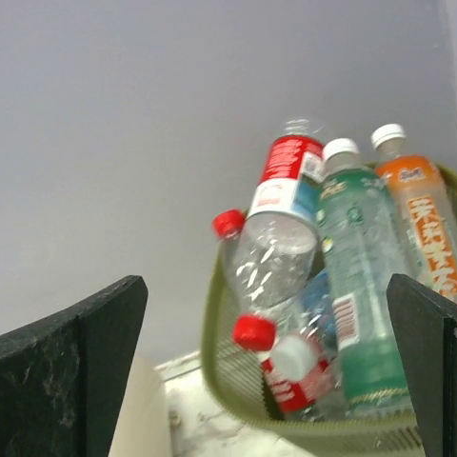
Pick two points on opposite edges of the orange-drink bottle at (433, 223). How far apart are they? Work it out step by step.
Actual size ≈ 4.4 cm
Edge pixels: (405, 234), (454, 215)
Apparent size = √((454 − 405)² + (234 − 215)²) = 53 px
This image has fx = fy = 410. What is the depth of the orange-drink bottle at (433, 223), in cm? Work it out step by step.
Depth = focal length × actual size / apparent size = 410 × 4.4 / 53 = 34.0 cm
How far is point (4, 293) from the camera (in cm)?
55.6
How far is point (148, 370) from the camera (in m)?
0.568
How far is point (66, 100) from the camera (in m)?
0.403
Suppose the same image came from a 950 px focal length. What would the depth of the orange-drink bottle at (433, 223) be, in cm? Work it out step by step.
Depth = focal length × actual size / apparent size = 950 × 4.4 / 53 = 78.9 cm
